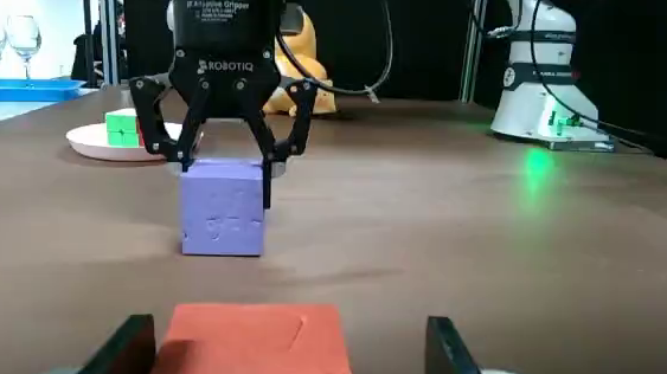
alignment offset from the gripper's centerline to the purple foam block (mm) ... 64 to the left, 2 up
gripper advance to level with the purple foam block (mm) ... 179
